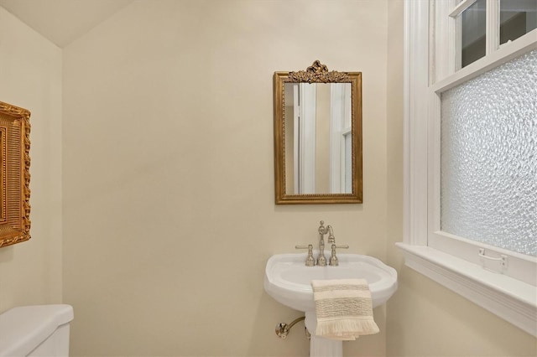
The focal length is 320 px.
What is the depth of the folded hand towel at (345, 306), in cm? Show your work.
Edge pixels: (315, 330), (379, 330)
Real size ≈ 25.2 cm
Size in pixels = 379 - 315 = 64 px
Distance = focal length × real size / size in pixels = 320 × 25.2 / 64 = 126.0 cm
